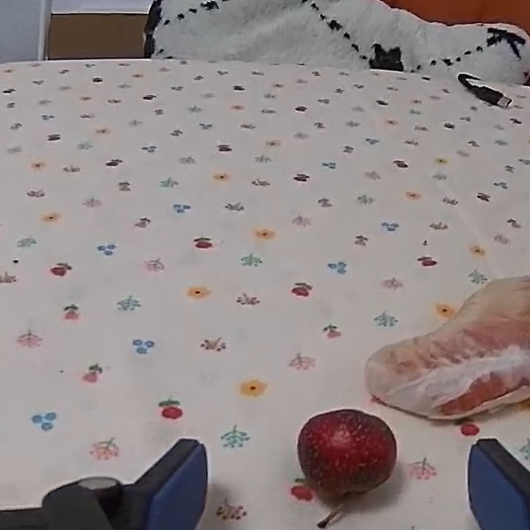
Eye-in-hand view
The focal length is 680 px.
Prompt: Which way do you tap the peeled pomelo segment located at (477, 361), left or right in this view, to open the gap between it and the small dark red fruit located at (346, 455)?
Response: Right

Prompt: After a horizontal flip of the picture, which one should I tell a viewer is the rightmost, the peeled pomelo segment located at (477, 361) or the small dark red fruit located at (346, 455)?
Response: The small dark red fruit

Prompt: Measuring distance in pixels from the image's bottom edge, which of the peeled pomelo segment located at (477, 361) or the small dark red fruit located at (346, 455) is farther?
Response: The peeled pomelo segment

